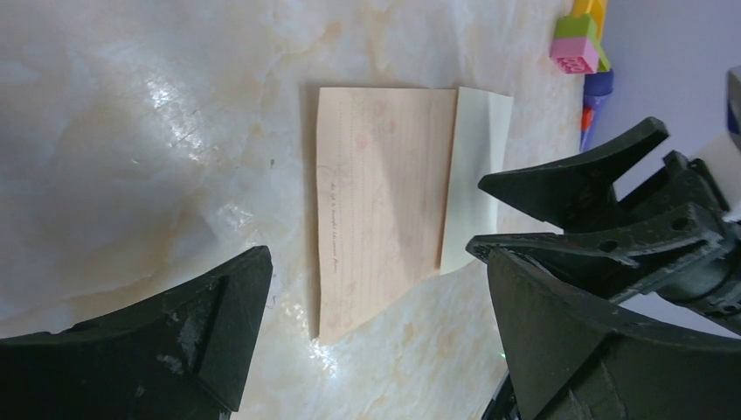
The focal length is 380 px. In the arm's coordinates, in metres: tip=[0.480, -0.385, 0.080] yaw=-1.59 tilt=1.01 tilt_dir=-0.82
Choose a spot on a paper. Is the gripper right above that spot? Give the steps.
Paper: pixel (384, 127)
Where the gripper would land: (291, 231)
Offset right in the image ≈ 0.067 m
Offset up in the image ≈ 0.049 m
Image right, in the arm's axes = (cos(yaw), sin(yaw)) = (cos(-1.59), sin(-1.59)) = (-0.019, -1.000)
Image up, in the arm's axes = (-sin(yaw), cos(yaw)) = (1.000, -0.019)
Move = offset right * image right + offset up * image up = 0.067 * (-0.019, -1.000) + 0.049 * (1.000, -0.019) = (0.048, -0.068) m
Target = tip + move = (0.480, -0.385) + (0.048, -0.068) = (0.528, -0.453) m
Length of the move = sqrt(0.048^2 + (-0.068)^2) = 0.083 m
Lined up (within 0.02 m)? 0.083 >= 0.02, so no
